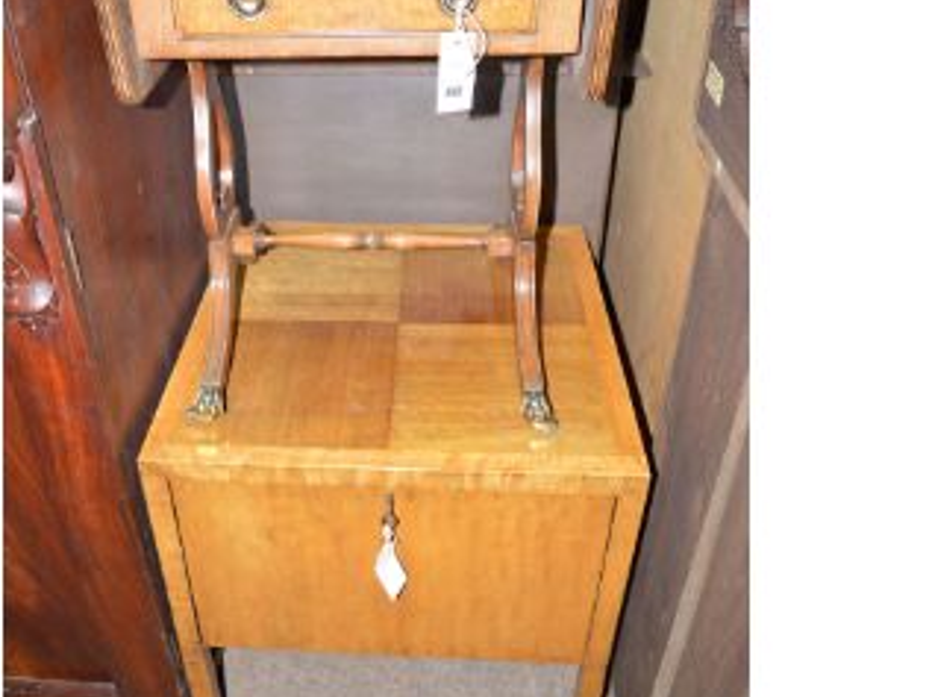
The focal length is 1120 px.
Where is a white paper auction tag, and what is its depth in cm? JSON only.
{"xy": [457, 72], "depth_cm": 101.9}
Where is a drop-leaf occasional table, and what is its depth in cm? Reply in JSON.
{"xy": [357, 10], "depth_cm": 101.4}
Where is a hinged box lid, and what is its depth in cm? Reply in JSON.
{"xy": [407, 374], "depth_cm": 125.9}
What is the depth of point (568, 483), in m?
1.133
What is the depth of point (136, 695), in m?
1.381
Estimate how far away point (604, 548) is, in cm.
119.0
